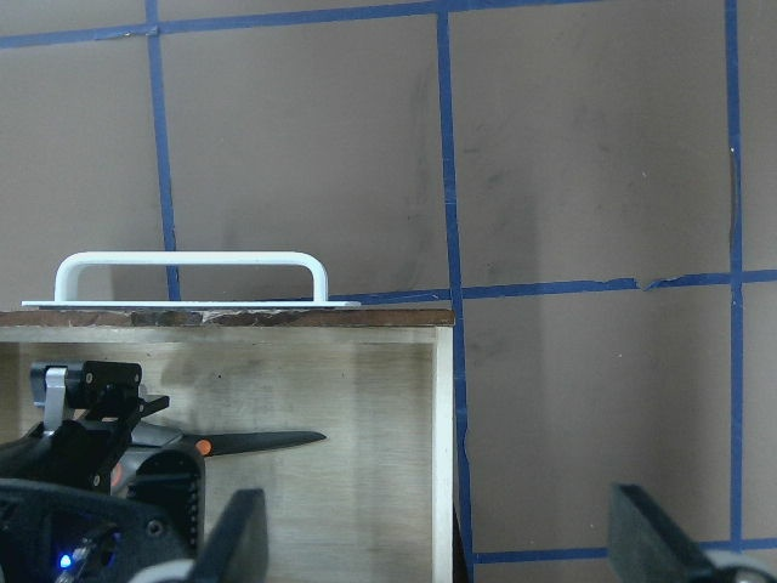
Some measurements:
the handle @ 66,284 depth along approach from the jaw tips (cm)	19.5
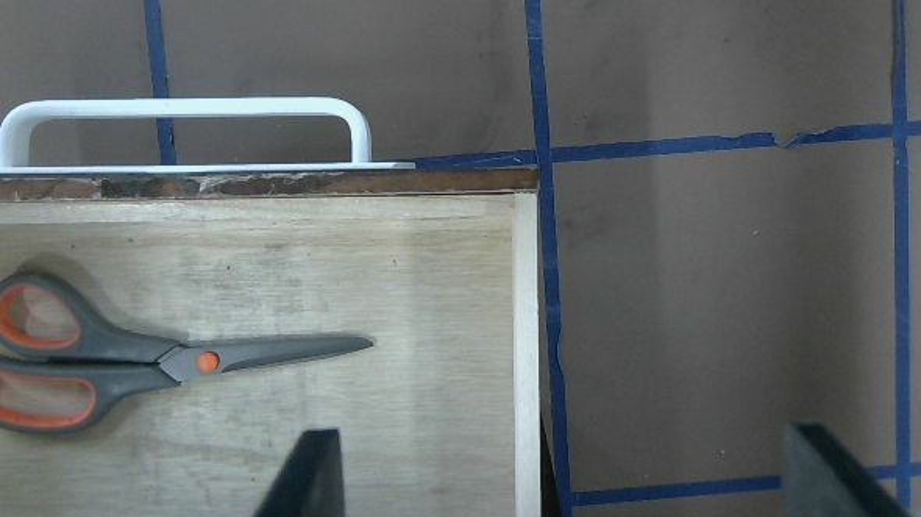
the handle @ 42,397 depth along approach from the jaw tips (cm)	18.9
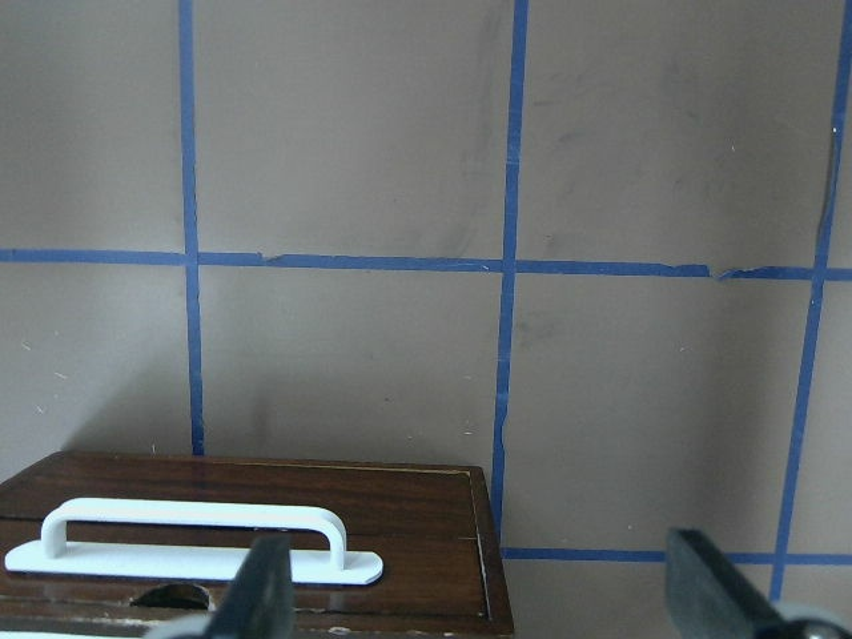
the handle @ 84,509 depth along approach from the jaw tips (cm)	17.5
